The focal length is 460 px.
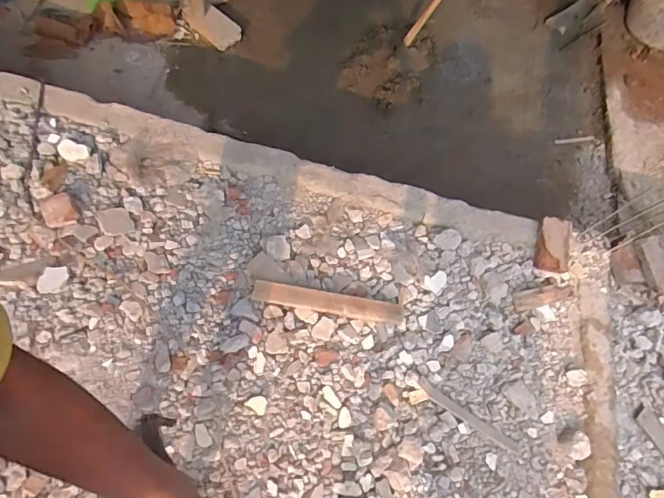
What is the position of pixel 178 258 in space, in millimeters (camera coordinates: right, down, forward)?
(-437, 28, 1294)

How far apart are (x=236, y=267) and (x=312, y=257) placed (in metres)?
0.227

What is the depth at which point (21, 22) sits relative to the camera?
5.403ft

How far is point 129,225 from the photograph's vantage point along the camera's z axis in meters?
1.282

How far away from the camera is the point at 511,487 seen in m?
1.228

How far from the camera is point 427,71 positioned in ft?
7.061

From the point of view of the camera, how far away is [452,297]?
141.9 centimetres

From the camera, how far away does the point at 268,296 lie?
4.257 feet

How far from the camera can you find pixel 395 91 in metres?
2.095

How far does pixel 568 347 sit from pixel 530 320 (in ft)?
0.422

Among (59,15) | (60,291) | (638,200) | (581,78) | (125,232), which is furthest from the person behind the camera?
(581,78)

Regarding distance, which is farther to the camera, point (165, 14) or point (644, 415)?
point (165, 14)

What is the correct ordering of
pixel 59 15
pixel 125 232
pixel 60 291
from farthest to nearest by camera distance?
pixel 59 15 → pixel 125 232 → pixel 60 291

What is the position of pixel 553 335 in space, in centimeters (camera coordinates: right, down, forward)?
(67.0, 26.2, 141.6)

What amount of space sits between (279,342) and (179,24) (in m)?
1.403

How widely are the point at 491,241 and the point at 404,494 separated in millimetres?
799

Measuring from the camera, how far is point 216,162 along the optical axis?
1431 mm

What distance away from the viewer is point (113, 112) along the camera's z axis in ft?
4.467

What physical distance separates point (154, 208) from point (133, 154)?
0.189 m

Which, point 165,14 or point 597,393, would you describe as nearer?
point 597,393

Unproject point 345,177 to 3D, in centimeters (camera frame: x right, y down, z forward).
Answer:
(4.2, -23.5, 150.4)

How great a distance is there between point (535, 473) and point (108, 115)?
1578mm

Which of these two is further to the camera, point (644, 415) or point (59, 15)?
point (59, 15)
